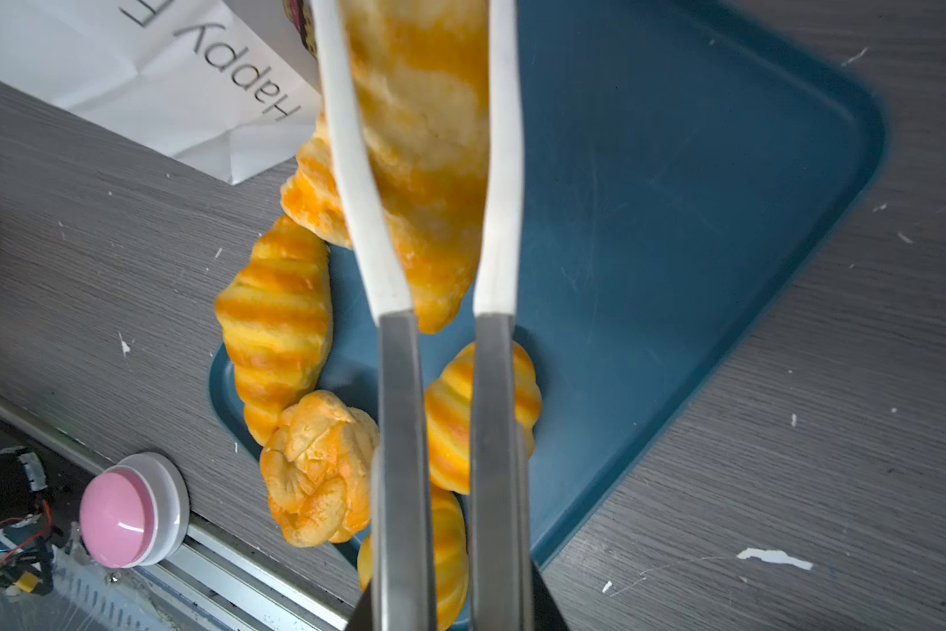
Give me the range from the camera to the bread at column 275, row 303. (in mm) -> 239
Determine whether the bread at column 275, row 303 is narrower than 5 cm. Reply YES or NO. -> NO
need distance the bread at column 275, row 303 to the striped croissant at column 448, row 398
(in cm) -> 12.4
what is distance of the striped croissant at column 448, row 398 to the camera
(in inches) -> 8.0
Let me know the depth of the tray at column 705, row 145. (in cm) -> 20.8
